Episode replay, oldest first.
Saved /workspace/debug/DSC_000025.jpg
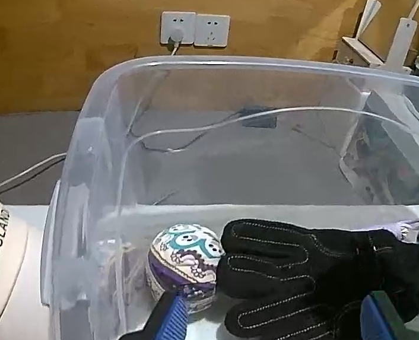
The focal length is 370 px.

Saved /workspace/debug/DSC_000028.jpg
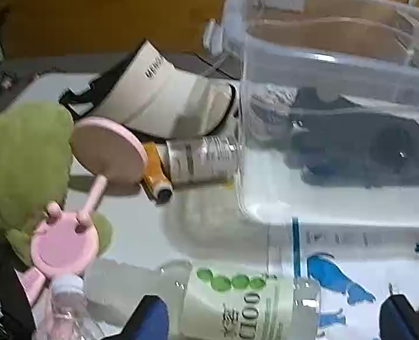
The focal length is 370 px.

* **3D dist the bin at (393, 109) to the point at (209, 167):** 21.6 centimetres
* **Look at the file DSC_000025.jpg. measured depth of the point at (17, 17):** 79.4 centimetres
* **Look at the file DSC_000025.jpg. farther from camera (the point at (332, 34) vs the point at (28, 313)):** the point at (332, 34)
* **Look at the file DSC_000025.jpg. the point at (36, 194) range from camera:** 72.7 centimetres
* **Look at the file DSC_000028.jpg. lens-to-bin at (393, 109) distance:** 26.8 centimetres
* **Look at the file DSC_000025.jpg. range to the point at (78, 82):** 93.2 centimetres
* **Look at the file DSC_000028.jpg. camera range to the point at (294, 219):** 39.0 centimetres
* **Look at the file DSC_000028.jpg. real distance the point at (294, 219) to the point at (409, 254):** 13.5 centimetres
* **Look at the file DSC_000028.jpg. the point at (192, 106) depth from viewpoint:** 49.1 centimetres
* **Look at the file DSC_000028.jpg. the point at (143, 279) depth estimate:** 28.3 centimetres
